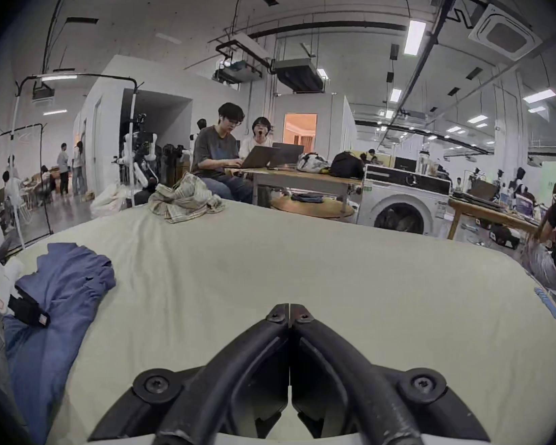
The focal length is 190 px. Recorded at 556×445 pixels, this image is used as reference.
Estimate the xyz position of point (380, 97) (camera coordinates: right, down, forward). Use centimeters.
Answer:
(380.7, -471.8, 554.2)

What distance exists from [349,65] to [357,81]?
796 millimetres

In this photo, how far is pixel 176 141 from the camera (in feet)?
14.331

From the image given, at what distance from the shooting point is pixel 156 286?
0.333 metres

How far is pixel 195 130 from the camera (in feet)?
14.007

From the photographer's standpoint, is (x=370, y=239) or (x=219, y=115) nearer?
(x=370, y=239)

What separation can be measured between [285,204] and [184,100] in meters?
4.441

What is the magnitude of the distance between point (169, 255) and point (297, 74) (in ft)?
17.989

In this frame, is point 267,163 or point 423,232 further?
point 267,163

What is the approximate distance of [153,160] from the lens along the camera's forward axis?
8.696 feet

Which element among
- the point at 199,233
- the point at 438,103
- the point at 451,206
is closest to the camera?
the point at 199,233

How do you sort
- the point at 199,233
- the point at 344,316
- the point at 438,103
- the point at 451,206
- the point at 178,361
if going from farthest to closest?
1. the point at 438,103
2. the point at 451,206
3. the point at 199,233
4. the point at 344,316
5. the point at 178,361

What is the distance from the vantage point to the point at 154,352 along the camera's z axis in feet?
0.643

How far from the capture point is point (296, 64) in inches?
149.04

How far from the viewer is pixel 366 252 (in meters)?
0.555

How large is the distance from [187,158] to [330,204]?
3.953m

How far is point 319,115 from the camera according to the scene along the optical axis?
17.430 ft

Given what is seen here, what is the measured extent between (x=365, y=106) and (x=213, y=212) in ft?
25.024

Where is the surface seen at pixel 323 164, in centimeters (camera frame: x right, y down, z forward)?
(31.8, -40.9, 129.1)

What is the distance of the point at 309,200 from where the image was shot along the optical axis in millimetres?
1820

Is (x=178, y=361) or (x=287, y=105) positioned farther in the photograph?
(x=287, y=105)

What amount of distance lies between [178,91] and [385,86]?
687.7 cm

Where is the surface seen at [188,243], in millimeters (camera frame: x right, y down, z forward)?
(-264, 61, 528)
